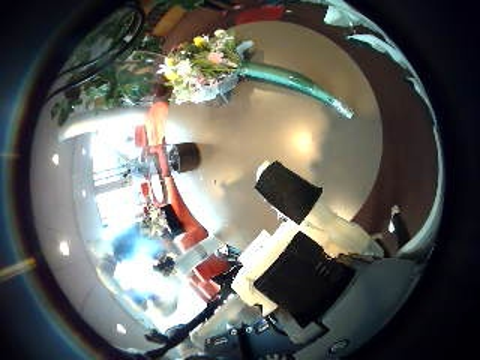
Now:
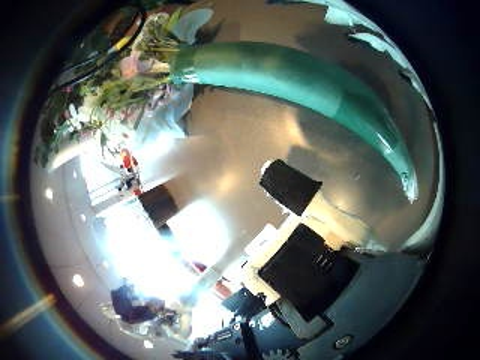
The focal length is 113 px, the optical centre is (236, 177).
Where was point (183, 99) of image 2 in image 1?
[231, 83]
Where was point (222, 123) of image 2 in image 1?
[251, 94]
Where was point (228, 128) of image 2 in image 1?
[254, 96]
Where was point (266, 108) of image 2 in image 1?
[270, 88]
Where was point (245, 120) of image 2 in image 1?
[261, 92]
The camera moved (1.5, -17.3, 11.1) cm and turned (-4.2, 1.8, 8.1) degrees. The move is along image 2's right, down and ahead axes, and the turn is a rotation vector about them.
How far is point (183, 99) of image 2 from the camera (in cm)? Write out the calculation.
Same point in image 1: (231, 83)
Lens distortion: too large to triangulate
Depth ≈ 14.0 cm
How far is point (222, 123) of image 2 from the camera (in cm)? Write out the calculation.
Same point in image 1: (251, 94)
Lens distortion: too large to triangulate
Depth ≈ 12.6 cm
